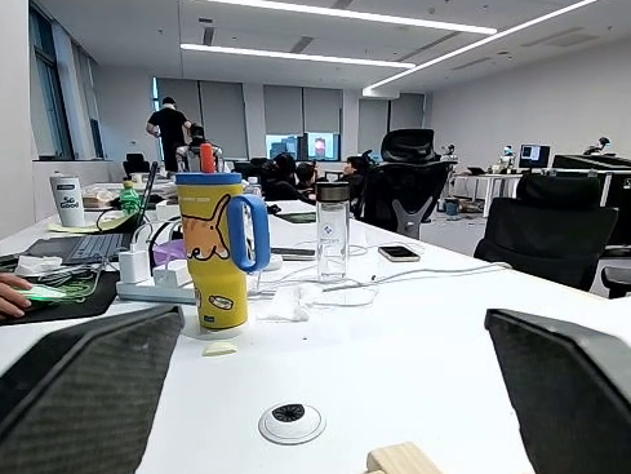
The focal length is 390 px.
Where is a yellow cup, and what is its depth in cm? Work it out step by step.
Location: (213, 199)
Edges: (218, 173), (238, 325)
Size in pixels = sqrt((238 - 218)**2 + (325 - 173)**2) = 153 px
Actual size ~ 20.7 cm
Depth = focal length * actual size / size in pixels = 390 * 20.7 / 153 = 52.8 cm
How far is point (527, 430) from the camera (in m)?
0.079
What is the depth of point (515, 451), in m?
0.316
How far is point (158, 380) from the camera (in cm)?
8.4
